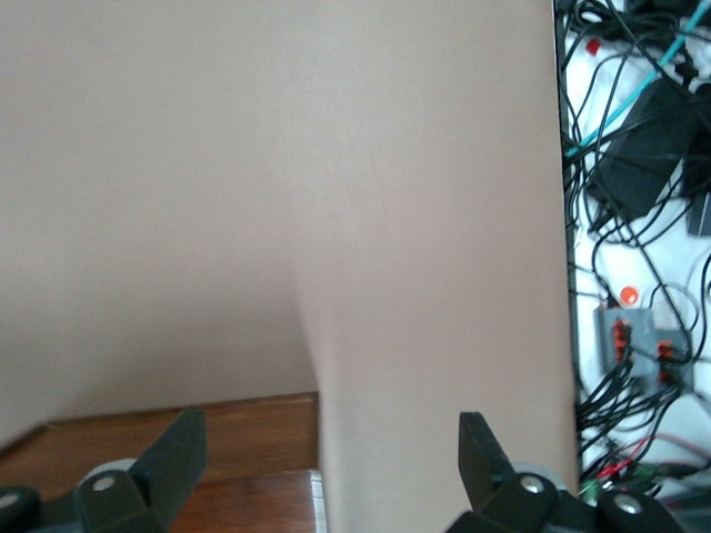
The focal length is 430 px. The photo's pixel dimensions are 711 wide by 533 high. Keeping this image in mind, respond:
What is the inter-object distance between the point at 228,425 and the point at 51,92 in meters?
0.457

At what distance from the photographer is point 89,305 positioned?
0.534m

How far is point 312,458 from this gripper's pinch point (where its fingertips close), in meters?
0.235

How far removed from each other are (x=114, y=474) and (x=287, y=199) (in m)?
0.467

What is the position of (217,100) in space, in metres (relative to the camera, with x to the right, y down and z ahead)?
(-0.180, -0.217, 0.543)

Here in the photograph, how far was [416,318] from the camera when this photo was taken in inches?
22.64

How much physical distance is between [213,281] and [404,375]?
278 millimetres

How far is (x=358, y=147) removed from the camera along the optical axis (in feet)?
1.844

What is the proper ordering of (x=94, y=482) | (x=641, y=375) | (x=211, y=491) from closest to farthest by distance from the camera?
(x=94, y=482) < (x=211, y=491) < (x=641, y=375)

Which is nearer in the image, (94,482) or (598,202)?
(94,482)

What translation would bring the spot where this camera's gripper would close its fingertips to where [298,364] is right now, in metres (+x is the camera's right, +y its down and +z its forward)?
(-0.069, 0.060, 0.397)

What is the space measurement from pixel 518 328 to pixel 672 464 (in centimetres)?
30.8

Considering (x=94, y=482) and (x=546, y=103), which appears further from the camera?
(x=546, y=103)

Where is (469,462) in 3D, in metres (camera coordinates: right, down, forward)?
(0.035, 0.061, 0.136)

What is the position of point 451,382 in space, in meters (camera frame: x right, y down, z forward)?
(0.125, 0.151, 0.582)

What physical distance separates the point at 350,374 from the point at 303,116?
0.342 m

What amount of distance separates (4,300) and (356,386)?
1.471ft

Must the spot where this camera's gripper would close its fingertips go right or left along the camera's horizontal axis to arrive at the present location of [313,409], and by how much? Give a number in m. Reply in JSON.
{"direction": "left", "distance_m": 0.043}

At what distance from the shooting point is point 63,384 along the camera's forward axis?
1.747ft

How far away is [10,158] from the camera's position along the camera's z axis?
520 millimetres

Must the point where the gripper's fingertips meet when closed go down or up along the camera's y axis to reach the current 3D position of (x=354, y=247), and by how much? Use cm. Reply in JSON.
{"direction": "up", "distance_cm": 9.4}

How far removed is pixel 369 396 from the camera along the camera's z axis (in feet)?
1.874

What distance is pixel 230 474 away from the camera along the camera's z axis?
0.357 meters

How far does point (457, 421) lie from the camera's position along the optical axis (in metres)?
0.584

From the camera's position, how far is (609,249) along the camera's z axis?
603 millimetres

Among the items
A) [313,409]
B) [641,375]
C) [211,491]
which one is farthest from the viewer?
[641,375]

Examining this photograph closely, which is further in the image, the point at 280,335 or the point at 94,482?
the point at 280,335
